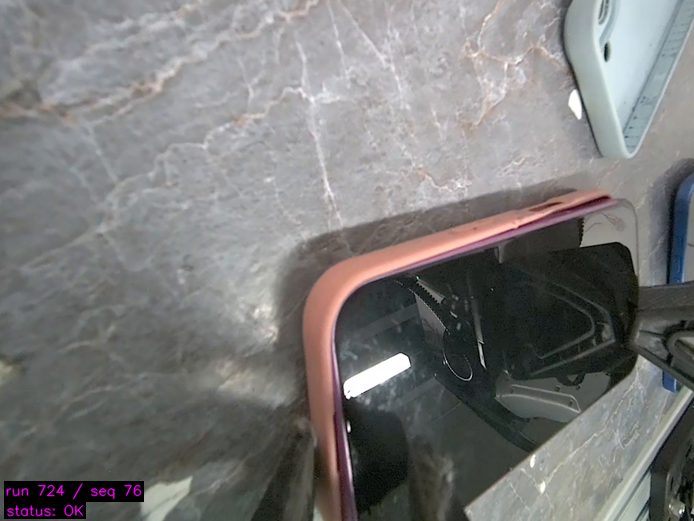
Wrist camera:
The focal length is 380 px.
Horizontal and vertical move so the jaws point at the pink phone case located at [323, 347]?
0.7 cm left and 2.9 cm up.

